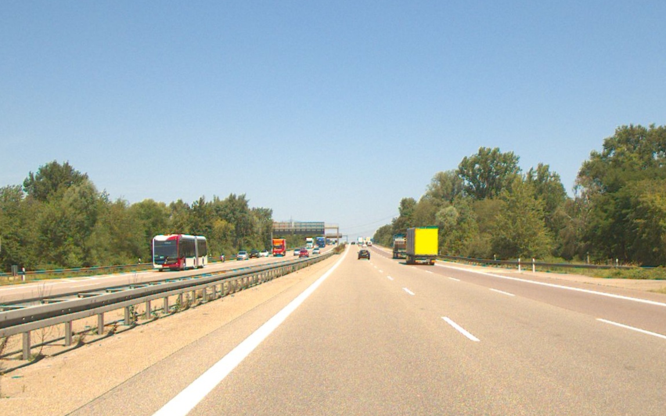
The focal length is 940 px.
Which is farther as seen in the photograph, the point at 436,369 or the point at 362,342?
the point at 362,342

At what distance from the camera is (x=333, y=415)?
8799 millimetres

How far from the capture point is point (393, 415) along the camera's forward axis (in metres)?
8.86

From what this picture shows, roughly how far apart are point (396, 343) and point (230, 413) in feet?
23.7

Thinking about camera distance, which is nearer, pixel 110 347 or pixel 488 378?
pixel 488 378

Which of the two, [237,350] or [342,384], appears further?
[237,350]

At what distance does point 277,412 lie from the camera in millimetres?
8940

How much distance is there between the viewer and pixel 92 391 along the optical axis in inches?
408

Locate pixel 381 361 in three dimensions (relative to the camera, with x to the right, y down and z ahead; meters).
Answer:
(0.69, 2.07, 13.12)

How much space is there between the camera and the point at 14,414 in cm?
888

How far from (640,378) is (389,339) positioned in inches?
226

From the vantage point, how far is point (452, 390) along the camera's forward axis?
1037 centimetres

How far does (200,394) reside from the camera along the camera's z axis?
33.1 feet

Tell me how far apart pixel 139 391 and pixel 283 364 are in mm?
2814

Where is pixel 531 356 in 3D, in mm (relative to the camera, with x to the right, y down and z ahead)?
(2990, 2129, 13904)

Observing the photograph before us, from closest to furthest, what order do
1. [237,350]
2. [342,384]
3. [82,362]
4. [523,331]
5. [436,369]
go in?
[342,384] < [436,369] < [82,362] < [237,350] < [523,331]

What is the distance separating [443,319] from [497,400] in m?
11.8

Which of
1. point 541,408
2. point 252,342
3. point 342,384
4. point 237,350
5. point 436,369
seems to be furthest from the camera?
point 252,342

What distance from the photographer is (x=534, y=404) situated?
9394 millimetres

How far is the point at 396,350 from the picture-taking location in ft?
47.9

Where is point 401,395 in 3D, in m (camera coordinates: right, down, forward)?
(0.74, 1.93, 9.99)

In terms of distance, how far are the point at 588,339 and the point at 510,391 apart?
711 centimetres

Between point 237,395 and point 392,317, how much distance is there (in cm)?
1232
